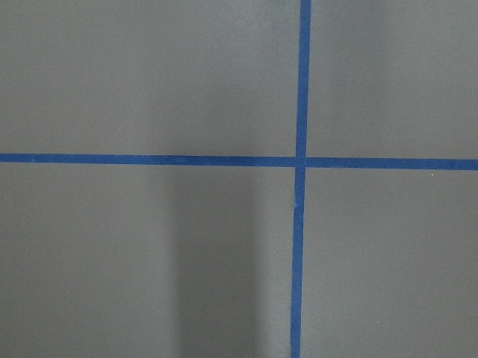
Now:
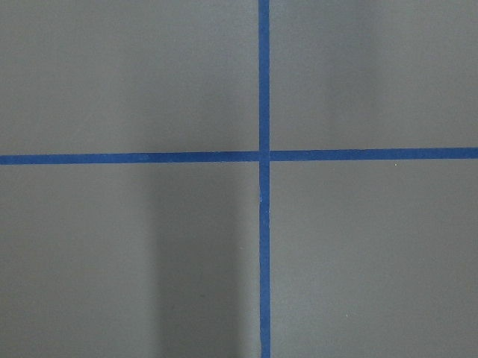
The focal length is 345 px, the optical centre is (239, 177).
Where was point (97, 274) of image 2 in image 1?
[131, 272]
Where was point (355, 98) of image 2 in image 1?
[393, 107]
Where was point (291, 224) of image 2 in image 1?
[325, 230]
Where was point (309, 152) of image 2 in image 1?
[345, 160]
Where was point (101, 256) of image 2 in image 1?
[135, 254]
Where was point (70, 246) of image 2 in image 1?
[106, 244]
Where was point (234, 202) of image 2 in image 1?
[268, 206]
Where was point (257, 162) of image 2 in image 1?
[293, 168]
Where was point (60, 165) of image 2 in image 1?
[98, 165]
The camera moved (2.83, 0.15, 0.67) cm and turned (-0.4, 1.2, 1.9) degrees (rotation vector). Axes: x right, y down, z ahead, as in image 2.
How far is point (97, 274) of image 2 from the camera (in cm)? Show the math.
Match in image 1: (131, 272)
Lens distortion: small
Without the rotation = (131, 272) rotated by (0.4, -1.2, -1.9) degrees = (126, 274)
Shift in x = 126 - 97 = 29 px
Pixels from centre = 126 - 239 = -113 px
Depth = (focal length * move right - pixels from centre * move ahead) / shift = (345 * 2.83 - (-113) * 0.67) / 29 = (976.35 - (-75.71)) / 29 = 1052.06 / 29 = 36.3 cm
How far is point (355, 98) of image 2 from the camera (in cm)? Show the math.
Match in image 1: (393, 107)
Lens distortion: small
Without the rotation = (393, 107) rotated by (0.4, -1.2, -1.9) degrees = (382, 100)
Shift in x = 382 - 355 = 27 px
Pixels from centre = 382 - 239 = 143 px
Depth = (focal length * move right - pixels from centre * move ahead) / shift = (345 * 2.83 - 143 * 0.67) / 27 = (976.35 - 95.81) / 27 = 880.54 / 27 = 32.6 cm
